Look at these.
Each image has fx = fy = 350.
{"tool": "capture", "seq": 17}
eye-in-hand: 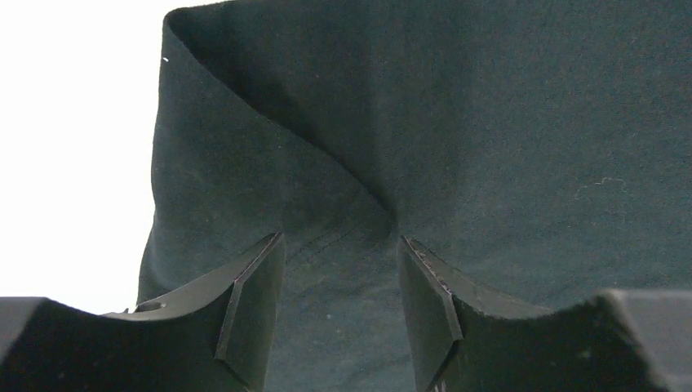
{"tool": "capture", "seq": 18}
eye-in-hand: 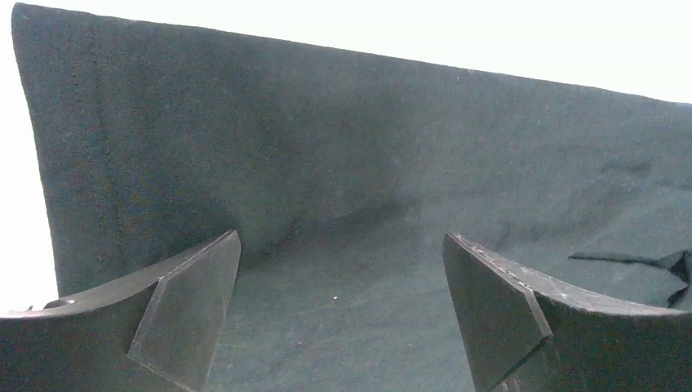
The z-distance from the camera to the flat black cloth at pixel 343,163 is 15.5cm.
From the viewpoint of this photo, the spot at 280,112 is 13.7cm away.
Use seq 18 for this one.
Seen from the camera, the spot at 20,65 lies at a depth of 10.2cm.
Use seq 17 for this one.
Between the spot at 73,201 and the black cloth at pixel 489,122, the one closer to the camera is the black cloth at pixel 489,122.
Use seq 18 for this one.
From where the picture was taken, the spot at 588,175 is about 22.8cm away.
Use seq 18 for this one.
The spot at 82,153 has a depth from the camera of 11.4cm.
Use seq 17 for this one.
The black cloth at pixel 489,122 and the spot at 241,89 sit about 9.5cm from each other.
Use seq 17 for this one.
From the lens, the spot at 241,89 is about 13.2cm away.
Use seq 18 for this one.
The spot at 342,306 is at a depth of 18.4cm.
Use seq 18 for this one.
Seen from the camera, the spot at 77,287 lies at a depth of 12.5cm.
